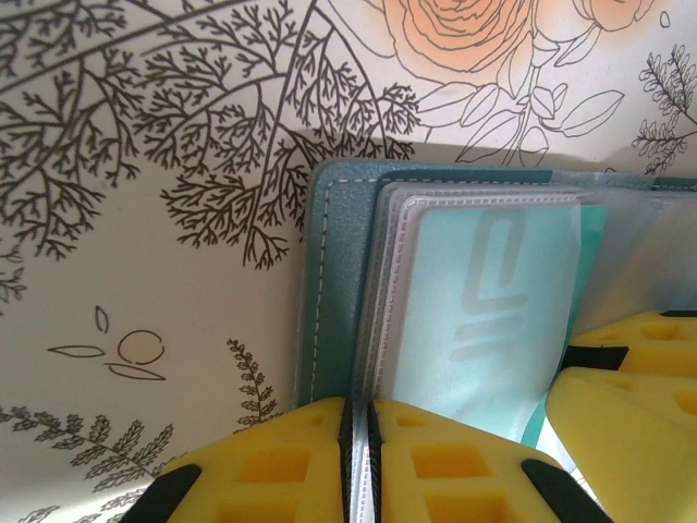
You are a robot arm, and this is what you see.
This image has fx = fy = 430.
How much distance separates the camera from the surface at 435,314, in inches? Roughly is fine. about 3 inches
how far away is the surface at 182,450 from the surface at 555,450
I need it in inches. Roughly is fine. about 4 inches
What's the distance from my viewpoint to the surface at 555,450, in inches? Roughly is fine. about 5 inches
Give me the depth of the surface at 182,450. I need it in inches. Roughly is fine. about 3 inches
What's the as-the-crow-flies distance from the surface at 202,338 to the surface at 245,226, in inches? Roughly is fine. about 1 inch
